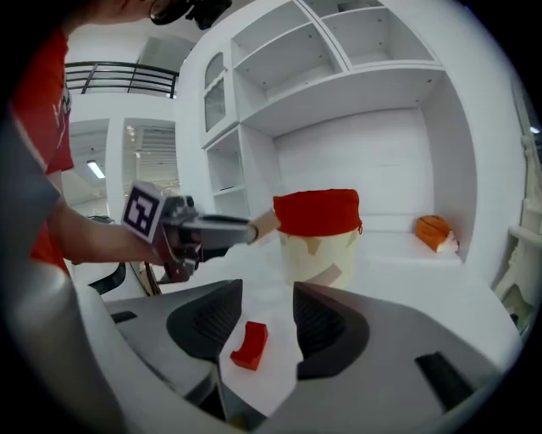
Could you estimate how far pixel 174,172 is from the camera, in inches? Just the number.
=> 129.7
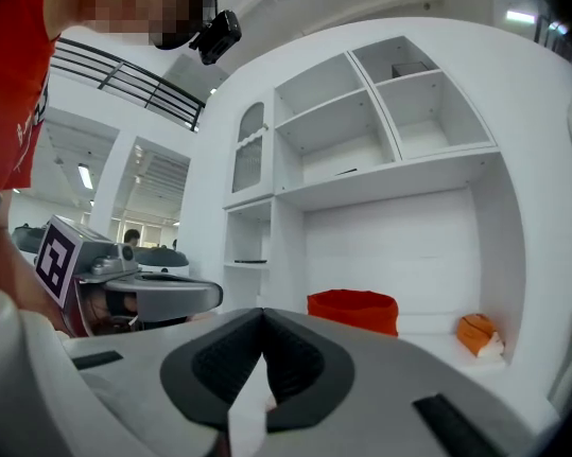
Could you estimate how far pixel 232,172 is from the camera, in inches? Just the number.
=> 27.4
